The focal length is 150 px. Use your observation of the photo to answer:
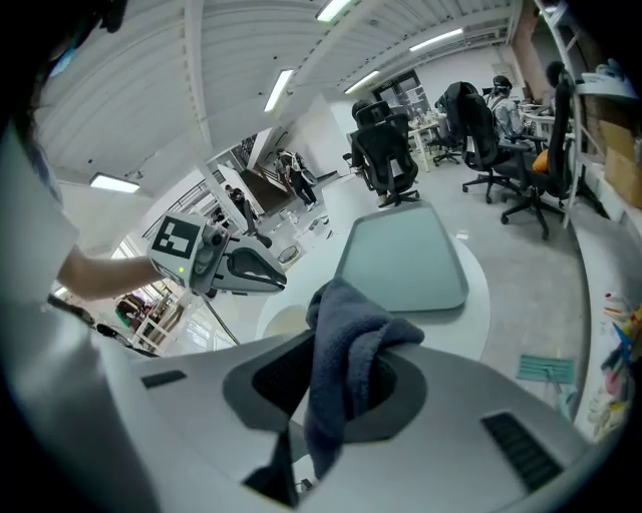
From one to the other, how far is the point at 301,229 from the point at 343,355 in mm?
1333

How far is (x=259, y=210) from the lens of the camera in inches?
182.19

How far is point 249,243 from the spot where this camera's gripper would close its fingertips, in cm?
17.9

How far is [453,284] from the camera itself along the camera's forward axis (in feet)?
0.626

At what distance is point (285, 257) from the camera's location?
1.531 m

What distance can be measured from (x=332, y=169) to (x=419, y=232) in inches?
199.21

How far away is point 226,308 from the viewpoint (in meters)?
2.098

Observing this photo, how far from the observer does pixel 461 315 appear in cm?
15.5

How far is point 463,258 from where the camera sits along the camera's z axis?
20.0 cm

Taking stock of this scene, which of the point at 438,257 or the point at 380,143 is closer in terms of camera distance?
the point at 438,257

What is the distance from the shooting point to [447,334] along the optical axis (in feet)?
0.494

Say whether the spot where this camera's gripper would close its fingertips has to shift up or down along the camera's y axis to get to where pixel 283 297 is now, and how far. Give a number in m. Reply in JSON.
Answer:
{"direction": "down", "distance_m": 0.063}

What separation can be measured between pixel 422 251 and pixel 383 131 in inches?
53.80

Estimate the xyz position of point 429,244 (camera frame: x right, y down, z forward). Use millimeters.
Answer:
(212, -19, 275)

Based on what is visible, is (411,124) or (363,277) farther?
(411,124)

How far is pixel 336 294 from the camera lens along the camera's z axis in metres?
0.112

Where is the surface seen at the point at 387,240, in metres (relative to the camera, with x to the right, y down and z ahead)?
(0.149, -0.033, 0.352)

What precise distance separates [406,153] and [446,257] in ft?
4.683

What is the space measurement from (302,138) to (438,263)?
18.222 feet

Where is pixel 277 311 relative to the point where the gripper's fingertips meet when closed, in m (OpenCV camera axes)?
(-0.117, 0.091, 0.254)

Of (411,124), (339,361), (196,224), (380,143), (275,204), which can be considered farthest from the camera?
(275,204)

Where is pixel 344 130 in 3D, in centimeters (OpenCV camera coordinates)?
(52.4, -354.8, 361.6)

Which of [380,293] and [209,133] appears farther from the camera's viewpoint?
[209,133]

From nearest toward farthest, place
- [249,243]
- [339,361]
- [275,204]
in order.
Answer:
1. [339,361]
2. [249,243]
3. [275,204]

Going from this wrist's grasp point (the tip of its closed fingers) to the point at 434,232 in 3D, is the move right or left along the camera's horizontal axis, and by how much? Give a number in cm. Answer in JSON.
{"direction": "right", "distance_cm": 24.6}

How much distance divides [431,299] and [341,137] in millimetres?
4938

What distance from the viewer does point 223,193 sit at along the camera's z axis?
9.908 ft
